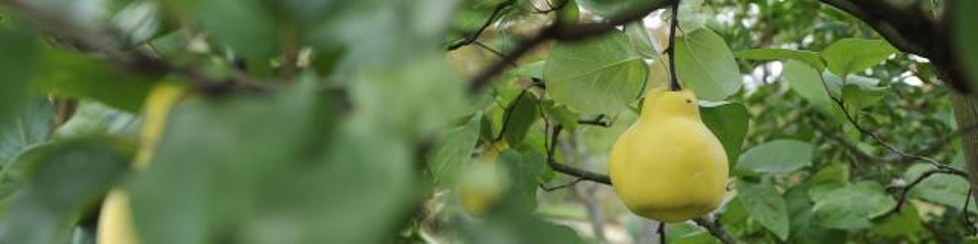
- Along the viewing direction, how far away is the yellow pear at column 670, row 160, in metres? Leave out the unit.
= 1.43
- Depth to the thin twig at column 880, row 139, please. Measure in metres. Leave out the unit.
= 1.99
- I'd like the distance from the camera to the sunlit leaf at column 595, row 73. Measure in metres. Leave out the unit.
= 1.66
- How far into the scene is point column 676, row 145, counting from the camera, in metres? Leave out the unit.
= 1.45
